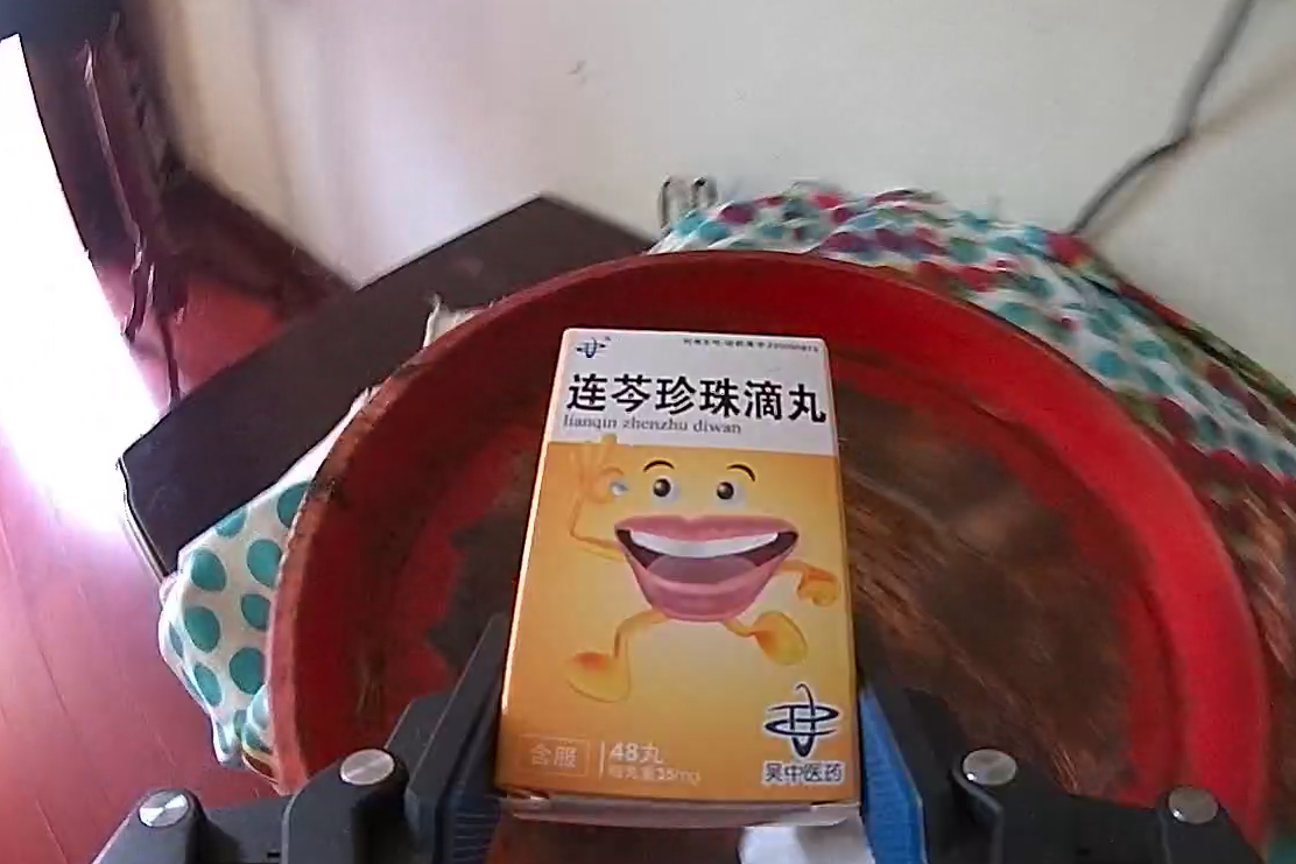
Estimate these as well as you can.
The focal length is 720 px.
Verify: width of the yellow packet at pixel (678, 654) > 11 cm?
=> no
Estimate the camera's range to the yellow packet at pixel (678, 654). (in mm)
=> Maybe 89 mm.
